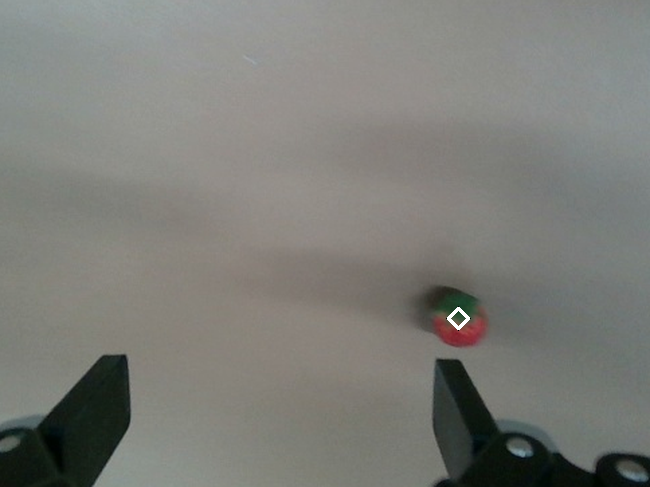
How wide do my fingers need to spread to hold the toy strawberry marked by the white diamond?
3.1 cm
